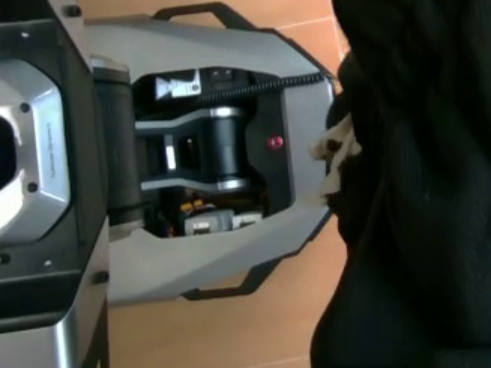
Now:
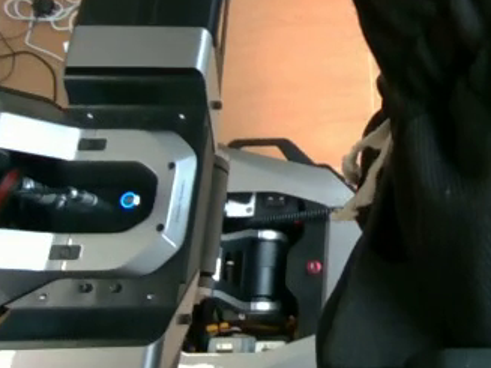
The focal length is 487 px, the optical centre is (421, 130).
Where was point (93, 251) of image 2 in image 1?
out of view
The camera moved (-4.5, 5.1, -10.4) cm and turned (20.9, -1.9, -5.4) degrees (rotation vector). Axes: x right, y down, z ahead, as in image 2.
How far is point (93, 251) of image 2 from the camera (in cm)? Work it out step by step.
In image 1: out of view, so can't triangulate
Estimated depth ≈ 42.5 cm
